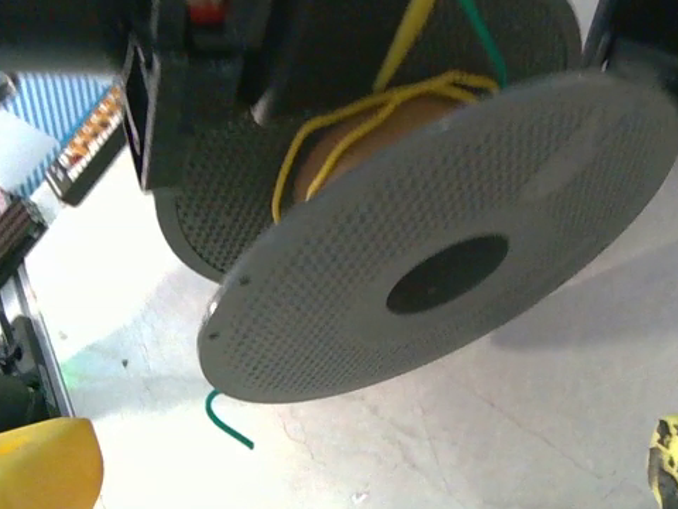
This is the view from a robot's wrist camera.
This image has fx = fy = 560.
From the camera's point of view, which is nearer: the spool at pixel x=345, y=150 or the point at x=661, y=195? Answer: The spool at pixel x=345, y=150 is nearer.
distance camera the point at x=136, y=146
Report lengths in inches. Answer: Depth: 5.4 inches.
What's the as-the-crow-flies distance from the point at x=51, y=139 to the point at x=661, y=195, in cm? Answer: My estimate is 66.2 centimeters.
